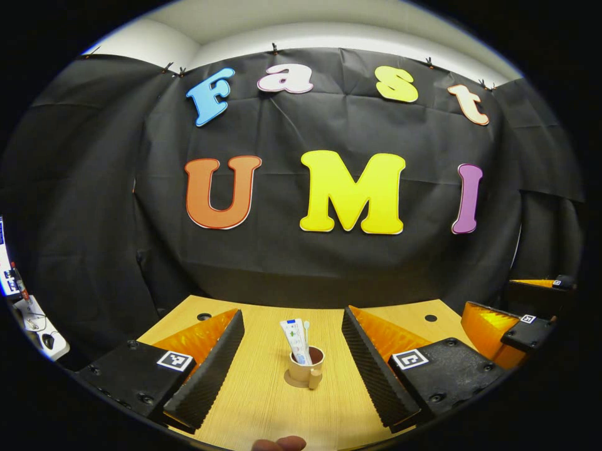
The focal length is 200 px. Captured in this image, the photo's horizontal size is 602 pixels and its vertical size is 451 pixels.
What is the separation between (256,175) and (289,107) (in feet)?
1.04

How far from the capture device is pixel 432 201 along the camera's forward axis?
59.6 cm

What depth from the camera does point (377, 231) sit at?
2.049ft

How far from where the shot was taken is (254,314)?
612 millimetres

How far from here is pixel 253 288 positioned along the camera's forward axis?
65.7 centimetres

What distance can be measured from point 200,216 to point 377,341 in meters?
0.69

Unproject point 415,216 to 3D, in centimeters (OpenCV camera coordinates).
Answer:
(39.1, -3.9, 60.7)

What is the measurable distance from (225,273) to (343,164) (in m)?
0.58

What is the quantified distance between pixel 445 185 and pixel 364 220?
14.32 inches

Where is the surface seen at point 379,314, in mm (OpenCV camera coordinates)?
(279, 354, 606)

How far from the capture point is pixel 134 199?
1.958 ft

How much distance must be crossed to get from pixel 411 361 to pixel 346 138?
681 mm

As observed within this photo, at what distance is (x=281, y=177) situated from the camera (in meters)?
0.63

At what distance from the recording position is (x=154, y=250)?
0.65 metres

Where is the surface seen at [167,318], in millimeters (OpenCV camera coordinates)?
(-448, 351, 495)

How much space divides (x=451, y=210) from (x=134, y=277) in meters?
1.28

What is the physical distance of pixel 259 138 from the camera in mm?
625

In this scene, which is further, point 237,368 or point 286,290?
point 286,290

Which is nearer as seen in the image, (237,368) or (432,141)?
(237,368)

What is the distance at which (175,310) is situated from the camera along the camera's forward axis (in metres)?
0.55
